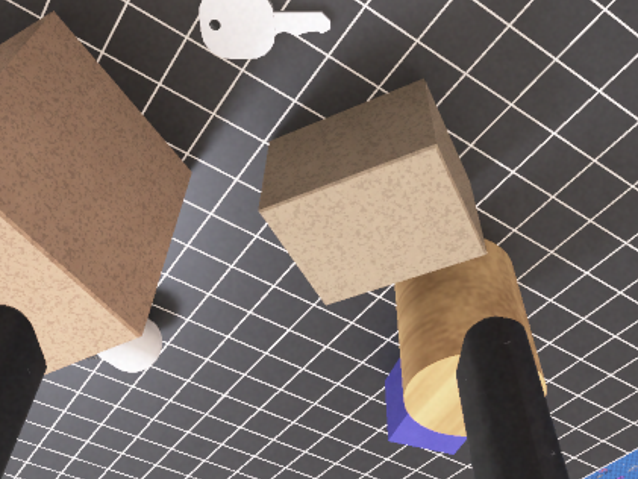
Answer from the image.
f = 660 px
Operator: How far do you reckon the key at <250, 21> is from the cylinder at <443, 328>? Roughly is fine. Answer in a sentence.
Robot: The real-world distance between the key at <250, 21> and the cylinder at <443, 328> is approximately 132 millimeters.
Operator: Report the depth value at the box at <372, 196>. Roughly is fine. Answer in a sentence.
Robot: The box at <372, 196> has a depth from the camera of 218 millimeters.
Operator: What's the camera depth reading for the surface at <55, 111>? Roughly is fine. Answer in a sentence.
Robot: The range from the camera to the surface at <55, 111> is 206 millimeters.
